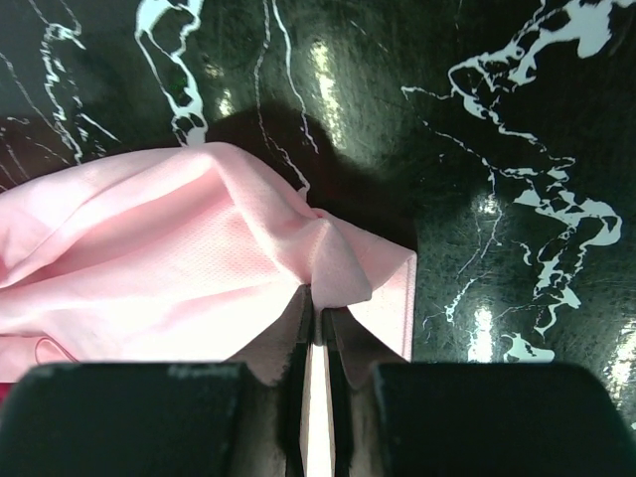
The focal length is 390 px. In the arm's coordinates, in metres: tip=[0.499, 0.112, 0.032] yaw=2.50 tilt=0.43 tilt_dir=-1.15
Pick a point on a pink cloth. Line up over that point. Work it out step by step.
Pink cloth: pixel (206, 219)
Going straight down, the gripper lands at: (335, 261)
Gap right in the image ≈ -0.057 m
Gap up in the image ≈ 0.013 m
Image right, in the arm's axes = (cos(yaw), sin(yaw)) = (cos(2.50), sin(2.50)) = (-0.801, 0.598)
Image up, in the arm's axes = (-sin(yaw), cos(yaw)) = (-0.598, -0.801)
Move = gap right × image right + gap up × image up = -0.057 × (-0.801, 0.598) + 0.013 × (-0.598, -0.801) = (0.038, -0.044) m
New position = tip + move = (0.499, 0.112) + (0.038, -0.044) = (0.537, 0.068) m
Distance to move = √(0.038² + (-0.044)²) = 0.058 m
Lined up to begin with (within 0.02 m)? 0.058 ≥ 0.02, so no
